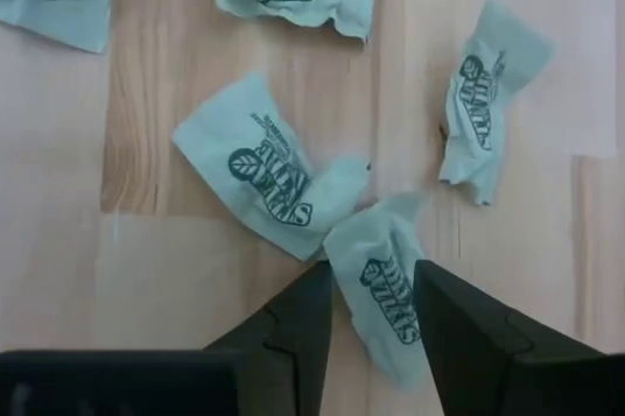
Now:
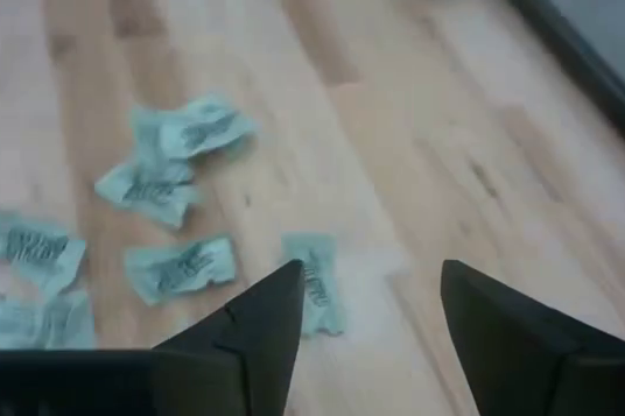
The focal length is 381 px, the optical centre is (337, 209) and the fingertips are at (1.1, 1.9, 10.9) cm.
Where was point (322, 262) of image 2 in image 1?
[502, 87]
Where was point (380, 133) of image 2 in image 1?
out of view
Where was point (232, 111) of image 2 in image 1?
out of view
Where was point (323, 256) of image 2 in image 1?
[509, 80]
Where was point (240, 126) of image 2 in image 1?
out of view
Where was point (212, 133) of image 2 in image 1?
out of view
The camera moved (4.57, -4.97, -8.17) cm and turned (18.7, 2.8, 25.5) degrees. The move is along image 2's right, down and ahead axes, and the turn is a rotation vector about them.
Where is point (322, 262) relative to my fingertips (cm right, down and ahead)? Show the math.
Match in image 1: (502, 87)
Lens distortion: small
With the camera's turn undone = (502, 87) rotated by (-18.7, -2.8, -25.5) degrees = (434, 163)
Disparity in x = 434 - 322 = 112 px
Pixels from centre = 434 - 337 = 97 px
Depth = (focal length × move right - pixels from centre × move ahead) / disparity = (381 × 4.57 - 97 × (-8.17)) / 112 = (1741.17 - (-792.49)) / 112 = 2533.66 / 112 = 22.6 cm
Right of the camera = (x - centre x) × depth / focal length = (322 - 337) × 22.6 / 381 = -0.9 cm
Down from the camera = (y - centre y) × depth / focal length = (262 - 209) × 22.6 / 381 = 3.1 cm
Offset = (right, down, depth) - fingertips = (-0.9, 3.1, 22.6) - (1.1, 1.9, 10.9) = (-2.0, 1.2, 11.7) cm
Would closing now pinch that exact spot? no
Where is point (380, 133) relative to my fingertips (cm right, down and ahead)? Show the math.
Match in image 1: out of view, so can't triangulate
Depth ≈ 27.9 cm
Right of the camera = (x - centre x) × depth / focal length = (380 - 337) × 27.9 / 381 = 3.1 cm
Down from the camera = (y - centre y) × depth / focal length = (133 - 209) × 27.9 / 381 = -5.6 cm
Offset = (right, down, depth) - fingertips = (3.1, -5.6, 27.9) - (1.1, 1.9, 10.9) = (2.0, -7.5, 17.0) cm
Would closing now pinch that exact spot? no
